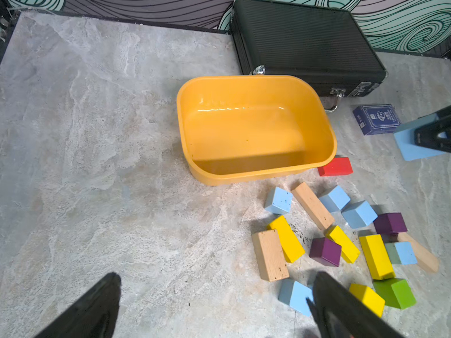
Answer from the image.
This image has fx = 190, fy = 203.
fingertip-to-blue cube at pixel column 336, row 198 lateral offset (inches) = 7.6 to the right
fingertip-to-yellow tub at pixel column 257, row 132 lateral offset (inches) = 3.0 to the right
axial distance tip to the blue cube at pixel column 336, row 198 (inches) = 7.7
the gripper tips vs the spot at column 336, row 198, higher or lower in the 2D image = lower
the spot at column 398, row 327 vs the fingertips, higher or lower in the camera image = lower
